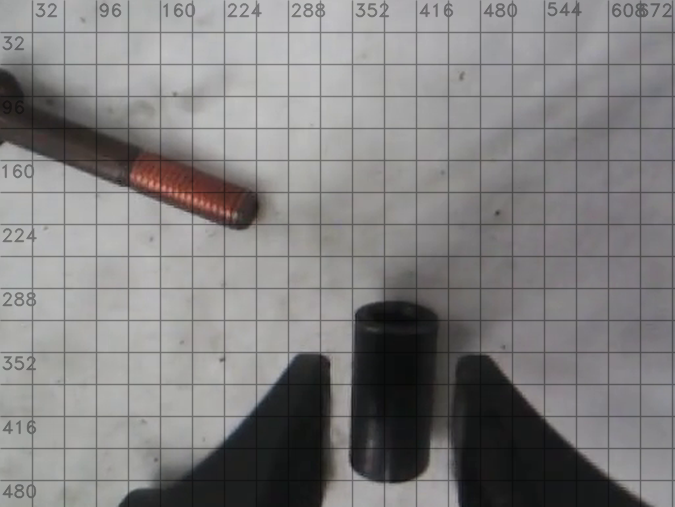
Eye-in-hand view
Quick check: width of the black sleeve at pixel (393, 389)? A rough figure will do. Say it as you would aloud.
two centimetres
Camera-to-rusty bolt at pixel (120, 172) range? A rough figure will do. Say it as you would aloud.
fifteen centimetres
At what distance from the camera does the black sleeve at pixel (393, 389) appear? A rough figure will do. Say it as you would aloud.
fourteen centimetres
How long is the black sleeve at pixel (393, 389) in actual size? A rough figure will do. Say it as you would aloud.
four centimetres
